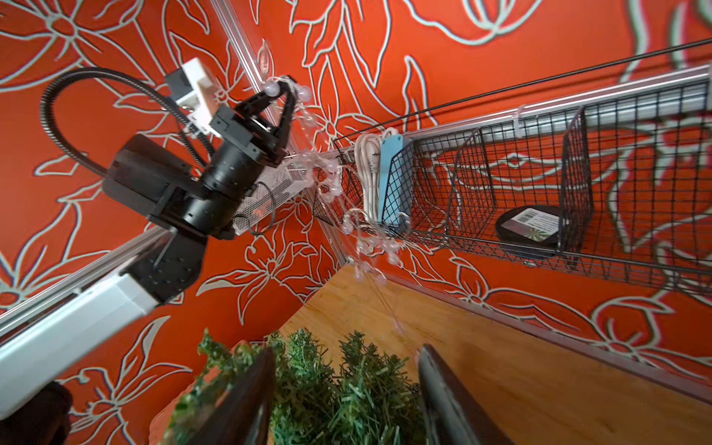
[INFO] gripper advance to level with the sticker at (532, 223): 0.21 m
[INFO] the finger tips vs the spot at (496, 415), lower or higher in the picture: higher
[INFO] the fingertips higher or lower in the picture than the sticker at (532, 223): lower
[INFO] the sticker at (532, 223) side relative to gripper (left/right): right
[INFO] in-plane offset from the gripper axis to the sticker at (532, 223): 0.23 m to the right; 0.06 m down
